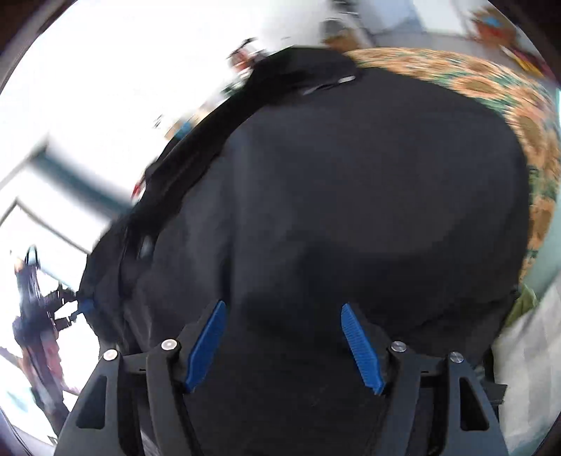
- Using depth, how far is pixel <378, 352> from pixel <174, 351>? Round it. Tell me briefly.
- Roughly 8 centimetres.
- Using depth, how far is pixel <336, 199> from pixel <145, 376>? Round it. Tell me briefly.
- Roughly 17 centimetres.
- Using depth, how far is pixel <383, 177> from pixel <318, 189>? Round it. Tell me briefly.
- Roughly 6 centimetres.
